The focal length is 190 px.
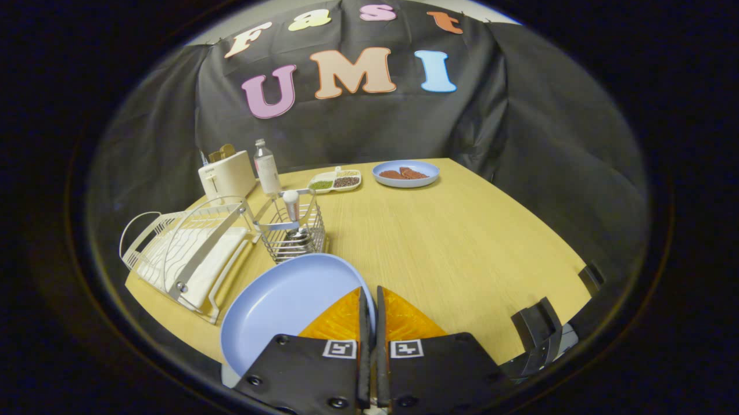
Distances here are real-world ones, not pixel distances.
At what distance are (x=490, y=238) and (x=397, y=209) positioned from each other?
8.18 inches

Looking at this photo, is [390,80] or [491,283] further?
[390,80]

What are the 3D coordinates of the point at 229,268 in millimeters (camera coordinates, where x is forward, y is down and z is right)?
(268, 127, -264)

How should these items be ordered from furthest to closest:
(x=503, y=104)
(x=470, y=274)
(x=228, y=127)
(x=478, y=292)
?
(x=228, y=127) → (x=503, y=104) → (x=470, y=274) → (x=478, y=292)

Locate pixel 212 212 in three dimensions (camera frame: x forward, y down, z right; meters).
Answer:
(0.330, 0.008, -0.366)

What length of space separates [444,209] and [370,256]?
0.209m

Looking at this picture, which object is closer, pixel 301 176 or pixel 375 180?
pixel 375 180

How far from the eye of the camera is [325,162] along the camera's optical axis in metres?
0.876

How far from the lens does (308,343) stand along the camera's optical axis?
0.198ft

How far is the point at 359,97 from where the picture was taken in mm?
700

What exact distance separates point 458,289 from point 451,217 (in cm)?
19.1

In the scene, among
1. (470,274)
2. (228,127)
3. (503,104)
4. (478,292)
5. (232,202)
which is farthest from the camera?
(228,127)

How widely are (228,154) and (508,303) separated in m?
0.830

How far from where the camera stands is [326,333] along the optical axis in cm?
7.7

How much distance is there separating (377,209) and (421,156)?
0.537 meters

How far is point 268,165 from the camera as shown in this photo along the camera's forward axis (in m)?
0.502

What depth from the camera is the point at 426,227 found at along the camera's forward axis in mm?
347

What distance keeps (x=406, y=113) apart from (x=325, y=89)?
0.387 meters

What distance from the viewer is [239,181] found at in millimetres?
518

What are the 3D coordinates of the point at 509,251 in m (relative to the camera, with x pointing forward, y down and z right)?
(0.256, 0.083, 0.241)

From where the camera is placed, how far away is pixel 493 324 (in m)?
0.151

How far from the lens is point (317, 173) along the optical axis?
68.7 centimetres

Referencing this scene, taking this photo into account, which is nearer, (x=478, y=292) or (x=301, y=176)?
(x=478, y=292)
